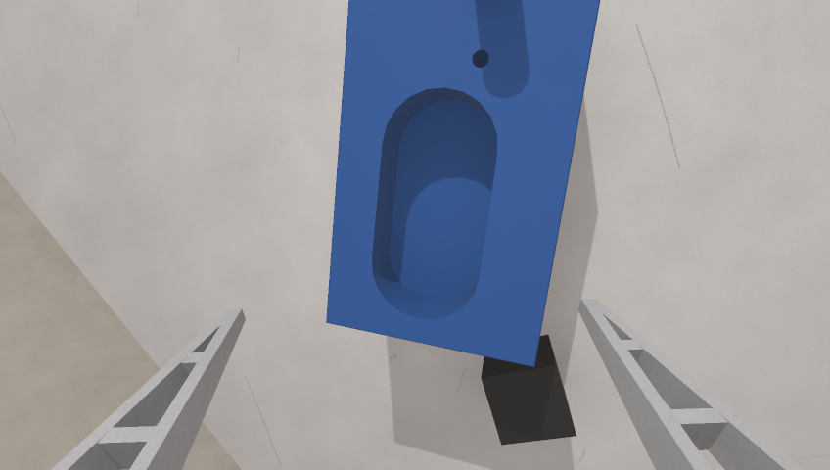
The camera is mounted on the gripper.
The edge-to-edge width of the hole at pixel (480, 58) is 0.6 cm.
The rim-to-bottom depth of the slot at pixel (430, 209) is 2.3 cm.
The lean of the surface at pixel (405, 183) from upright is 90°.
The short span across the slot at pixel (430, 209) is 4.3 cm.
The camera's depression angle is 74°.
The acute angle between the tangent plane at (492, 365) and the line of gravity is 0°.
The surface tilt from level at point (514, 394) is 0°.
